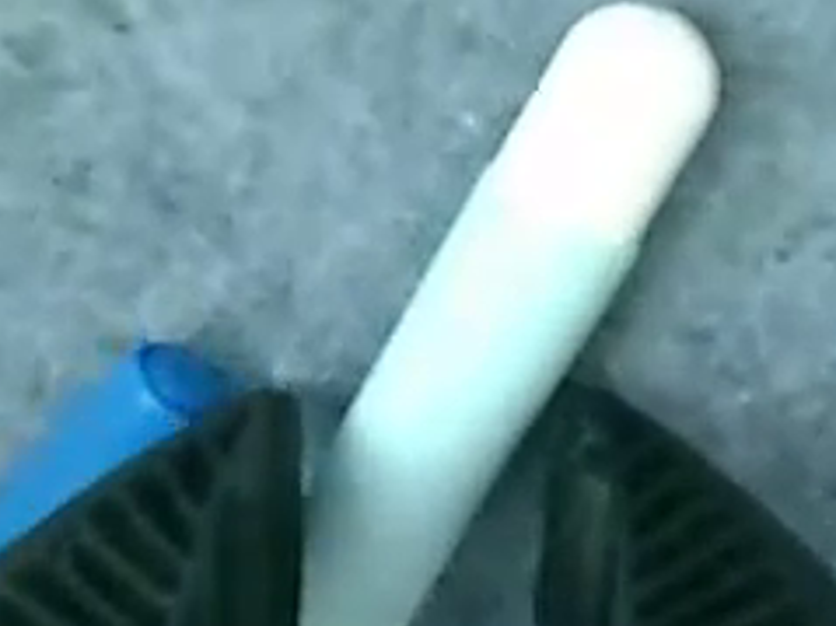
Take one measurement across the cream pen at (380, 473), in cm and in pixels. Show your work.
Actual size ≈ 1.1 cm
Endpoints: (332, 446), (466, 522)
Size in pixels = sqrt((466 - 332)^2 + (522 - 446)^2) = 154 px
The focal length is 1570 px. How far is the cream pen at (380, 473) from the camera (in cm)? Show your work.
Depth = focal length * actual size / size in pixels = 1570 * 1.1 / 154 = 11.2 cm
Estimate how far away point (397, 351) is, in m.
0.116
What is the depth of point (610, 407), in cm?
11.9
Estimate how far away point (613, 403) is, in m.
0.119
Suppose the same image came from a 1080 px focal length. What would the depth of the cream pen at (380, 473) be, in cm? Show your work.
Depth = focal length * actual size / size in pixels = 1080 * 1.1 / 154 = 7.7 cm
